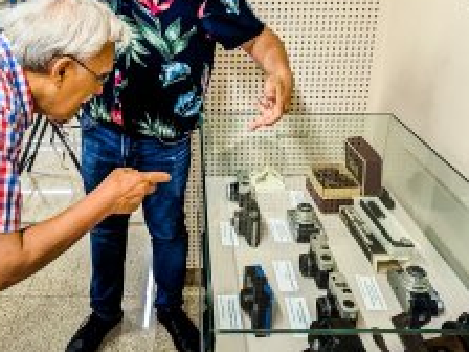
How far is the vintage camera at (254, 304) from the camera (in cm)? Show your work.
Edge pixels: (257, 264), (257, 335)
Physical span ≈ 18.8 cm
Span in the image = 335 - 264 = 71 px
Focal length ≈ 490 px
Depth = focal length × physical span / span in the image = 490 × 18.8 / 71 = 129.7 cm
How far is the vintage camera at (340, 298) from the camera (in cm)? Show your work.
Edge pixels: (340, 272), (340, 321)
Physical span ≈ 13.2 cm
Span in the image = 321 - 272 = 49 px
Depth = focal length × physical span / span in the image = 490 × 13.2 / 49 = 132.0 cm
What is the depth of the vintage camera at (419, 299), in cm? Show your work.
Edge pixels: (399, 266), (430, 322)
Physical span ≈ 17.2 cm
Span in the image = √((430 - 399)² + (322 - 266)²) = 64 px
Depth = focal length × physical span / span in the image = 490 × 17.2 / 64 = 131.7 cm
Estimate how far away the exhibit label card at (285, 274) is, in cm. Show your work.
Edge pixels: (282, 260), (289, 293)
Physical span ≈ 10.2 cm
Span in the image = √((289 - 282)² + (293 - 260)²) = 34 px
Depth = focal length × physical span / span in the image = 490 × 10.2 / 34 = 147.0 cm
